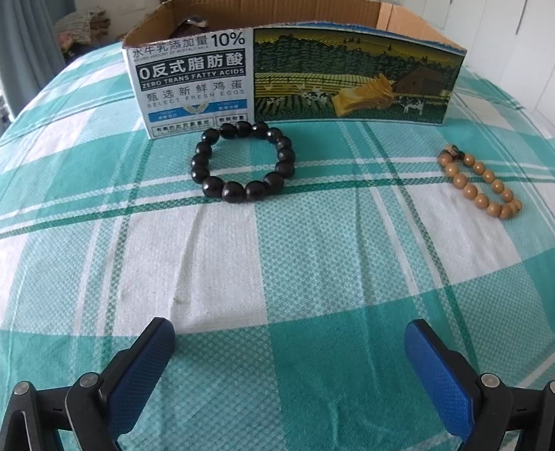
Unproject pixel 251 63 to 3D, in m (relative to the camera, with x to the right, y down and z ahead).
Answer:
(-0.018, -0.111, 0.166)

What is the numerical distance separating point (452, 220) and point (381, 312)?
0.284 feet

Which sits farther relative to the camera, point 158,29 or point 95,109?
point 95,109

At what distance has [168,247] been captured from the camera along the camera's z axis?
0.139 m

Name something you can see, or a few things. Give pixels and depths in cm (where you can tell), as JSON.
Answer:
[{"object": "open printed cardboard box", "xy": [353, 75], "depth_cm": 18.3}, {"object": "black bead bracelet", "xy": [244, 161]}, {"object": "tan wooden bead bracelet", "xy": [480, 182]}]

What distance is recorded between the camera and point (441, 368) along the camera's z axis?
0.230ft

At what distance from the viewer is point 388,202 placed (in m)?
0.162

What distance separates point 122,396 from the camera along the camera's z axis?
0.204 ft

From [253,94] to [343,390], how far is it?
192 mm

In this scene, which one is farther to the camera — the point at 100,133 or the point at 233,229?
the point at 100,133

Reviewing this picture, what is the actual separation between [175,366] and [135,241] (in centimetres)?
7.3

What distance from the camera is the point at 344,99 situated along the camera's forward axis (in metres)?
0.201

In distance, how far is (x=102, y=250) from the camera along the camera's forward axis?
136 millimetres

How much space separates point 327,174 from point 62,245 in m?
0.177

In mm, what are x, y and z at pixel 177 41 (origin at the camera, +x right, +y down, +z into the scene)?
(-65, -119, 142)

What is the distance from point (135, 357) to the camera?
7.7 cm

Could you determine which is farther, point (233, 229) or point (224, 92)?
point (224, 92)

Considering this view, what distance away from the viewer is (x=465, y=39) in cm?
152.8
